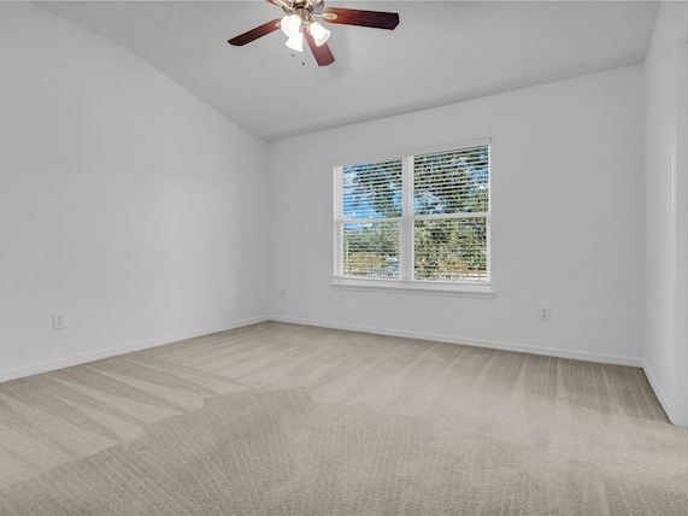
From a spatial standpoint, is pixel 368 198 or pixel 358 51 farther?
pixel 368 198

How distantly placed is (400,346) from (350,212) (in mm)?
1752

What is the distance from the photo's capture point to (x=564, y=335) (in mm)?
3365

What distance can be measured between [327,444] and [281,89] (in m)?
3.50

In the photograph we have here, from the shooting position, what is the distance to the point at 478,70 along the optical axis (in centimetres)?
332

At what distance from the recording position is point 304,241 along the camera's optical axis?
500 cm

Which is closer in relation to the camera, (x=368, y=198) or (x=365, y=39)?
(x=365, y=39)

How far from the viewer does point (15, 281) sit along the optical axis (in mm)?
3032

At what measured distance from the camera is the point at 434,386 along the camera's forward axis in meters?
2.71

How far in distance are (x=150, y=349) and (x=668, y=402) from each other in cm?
416

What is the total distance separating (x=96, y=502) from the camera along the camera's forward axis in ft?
4.85

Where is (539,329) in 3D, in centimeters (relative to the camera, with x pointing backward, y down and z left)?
(-348, 65, -178)

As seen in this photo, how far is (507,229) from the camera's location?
143 inches

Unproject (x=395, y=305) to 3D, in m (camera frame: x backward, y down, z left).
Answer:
(-4.28, 0.53, -0.58)

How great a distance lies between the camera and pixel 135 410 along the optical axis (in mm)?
2351

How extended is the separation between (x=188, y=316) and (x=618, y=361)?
419cm

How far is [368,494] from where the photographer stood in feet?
4.93

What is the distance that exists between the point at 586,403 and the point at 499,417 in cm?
66

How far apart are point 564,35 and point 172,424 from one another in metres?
3.73

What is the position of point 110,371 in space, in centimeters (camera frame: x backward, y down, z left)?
(-314, 93, 190)

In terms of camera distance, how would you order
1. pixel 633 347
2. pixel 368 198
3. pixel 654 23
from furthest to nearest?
pixel 368 198 → pixel 633 347 → pixel 654 23

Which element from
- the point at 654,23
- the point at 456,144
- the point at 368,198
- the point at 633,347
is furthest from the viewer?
the point at 368,198

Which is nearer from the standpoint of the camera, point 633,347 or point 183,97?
point 633,347
